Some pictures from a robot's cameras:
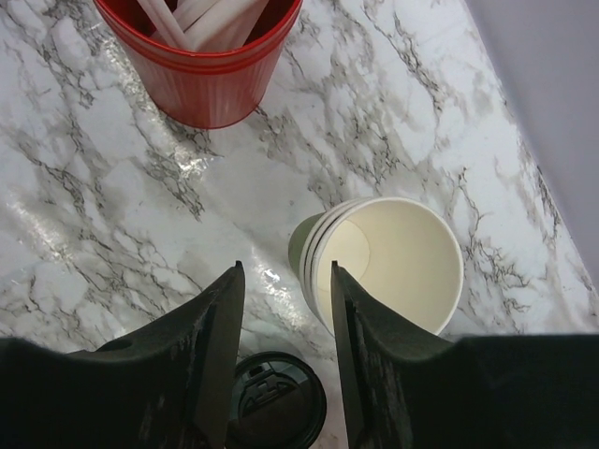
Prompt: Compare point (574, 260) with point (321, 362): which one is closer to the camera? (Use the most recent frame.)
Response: Point (321, 362) sits closer.

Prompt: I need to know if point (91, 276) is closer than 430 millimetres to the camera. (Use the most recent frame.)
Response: Yep

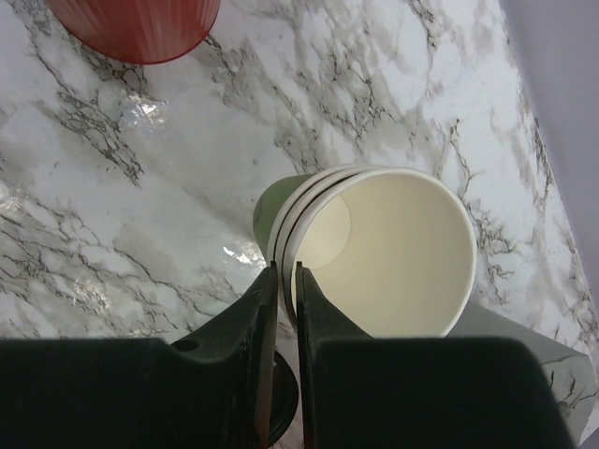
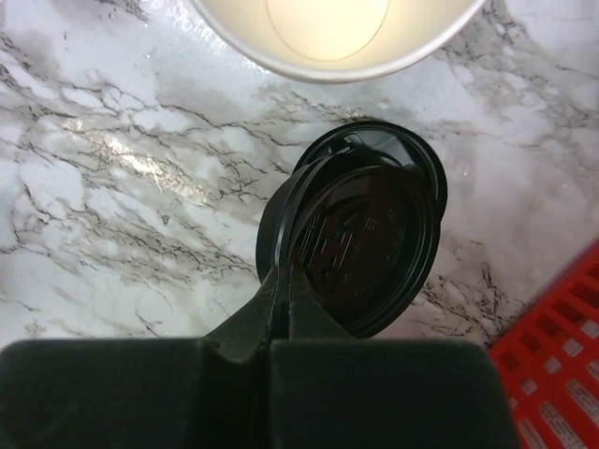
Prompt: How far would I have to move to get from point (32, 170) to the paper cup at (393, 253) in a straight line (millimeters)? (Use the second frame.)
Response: It's about 225 millimetres.

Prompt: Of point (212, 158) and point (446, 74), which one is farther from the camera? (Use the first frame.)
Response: Point (446, 74) is the more distant one.

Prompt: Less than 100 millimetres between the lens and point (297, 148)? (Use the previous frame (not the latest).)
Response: Nope

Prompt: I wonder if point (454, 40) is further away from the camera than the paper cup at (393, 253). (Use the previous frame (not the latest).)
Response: Yep

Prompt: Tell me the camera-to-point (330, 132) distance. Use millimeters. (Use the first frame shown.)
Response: Estimated at 337 millimetres.

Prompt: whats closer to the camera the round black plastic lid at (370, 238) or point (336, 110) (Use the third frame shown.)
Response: The round black plastic lid at (370, 238) sits closer.

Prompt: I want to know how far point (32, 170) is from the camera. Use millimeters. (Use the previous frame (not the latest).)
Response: Close to 225 millimetres.

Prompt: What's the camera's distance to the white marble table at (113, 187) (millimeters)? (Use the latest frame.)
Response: 236 millimetres, roughly.

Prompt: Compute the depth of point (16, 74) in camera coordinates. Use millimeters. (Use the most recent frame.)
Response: Roughly 215 millimetres.

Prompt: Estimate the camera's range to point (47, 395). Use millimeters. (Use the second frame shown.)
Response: Point (47, 395) sits about 31 millimetres away.

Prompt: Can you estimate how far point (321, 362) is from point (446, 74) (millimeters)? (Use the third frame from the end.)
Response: It comes to 306 millimetres.

